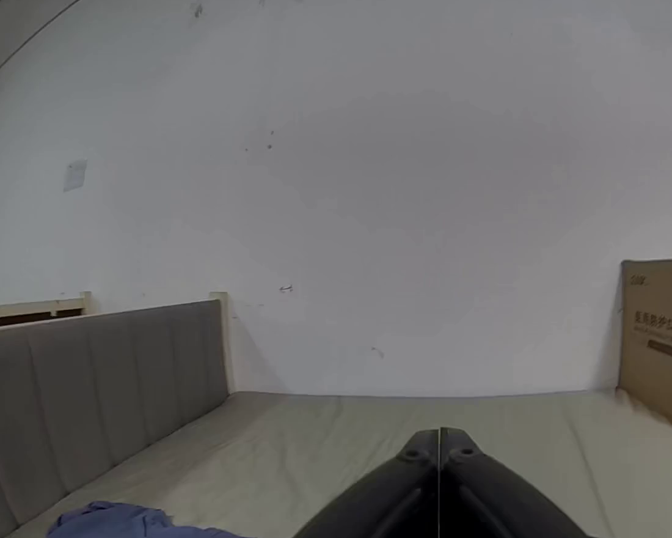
distance camera the spot at (x=569, y=408)
Use cm.
roughly 84.3 cm

How far is the spot at (x=236, y=343) from where the picture was taken, in cm?
roughly 133.3 cm

From the camera's point of view, which is nearer: the spot at (x=157, y=112) or the spot at (x=555, y=178)?
the spot at (x=555, y=178)

Compute the depth of the spot at (x=202, y=202) in camera coordinates. Use cm.
roughly 138.6 cm

Let me know the depth of the spot at (x=578, y=449). Use cm.
roughly 60.0 cm

